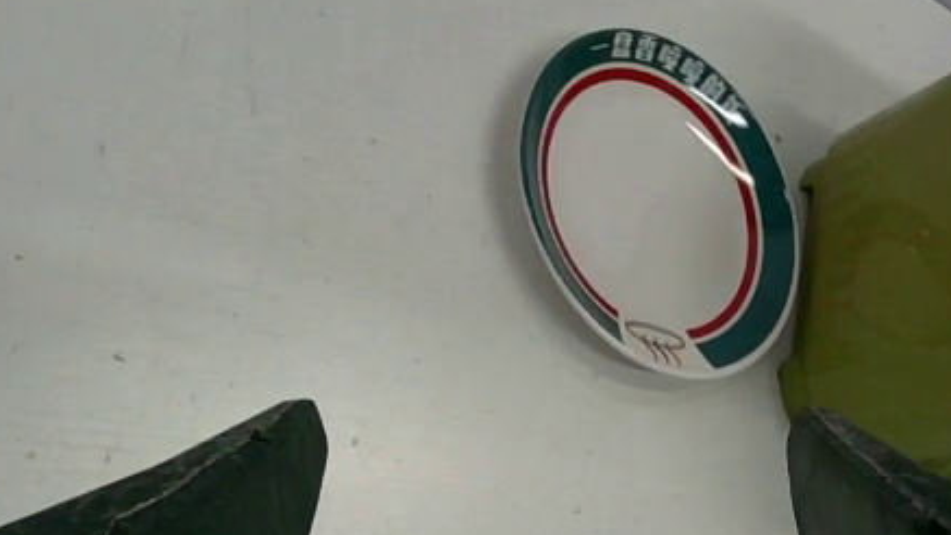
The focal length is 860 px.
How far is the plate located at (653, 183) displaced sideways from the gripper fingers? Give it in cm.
right: 4.4

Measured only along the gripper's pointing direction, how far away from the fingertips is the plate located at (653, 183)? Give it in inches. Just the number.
11.3

